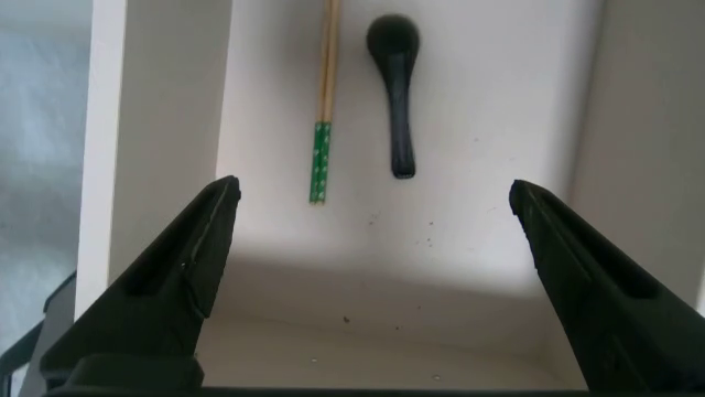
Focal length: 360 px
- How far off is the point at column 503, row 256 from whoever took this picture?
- About 33cm.
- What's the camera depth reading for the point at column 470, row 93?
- About 34cm.
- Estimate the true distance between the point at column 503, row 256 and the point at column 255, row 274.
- About 23cm.
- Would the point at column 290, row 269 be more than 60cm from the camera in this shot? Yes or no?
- No.
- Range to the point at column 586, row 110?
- About 32cm.
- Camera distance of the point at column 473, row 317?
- About 34cm.
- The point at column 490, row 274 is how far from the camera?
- About 33cm.
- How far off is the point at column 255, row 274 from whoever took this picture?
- About 34cm.
